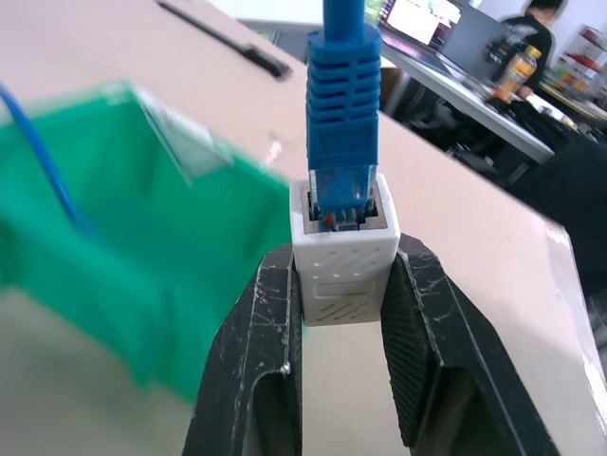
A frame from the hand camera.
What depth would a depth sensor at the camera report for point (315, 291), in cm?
8.4 centimetres
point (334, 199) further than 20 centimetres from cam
no
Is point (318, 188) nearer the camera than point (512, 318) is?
yes
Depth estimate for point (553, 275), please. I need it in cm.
45.5 centimetres
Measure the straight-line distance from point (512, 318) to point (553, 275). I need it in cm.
14.8 centimetres
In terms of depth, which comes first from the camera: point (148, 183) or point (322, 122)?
point (322, 122)
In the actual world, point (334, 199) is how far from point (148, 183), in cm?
21.3 centimetres
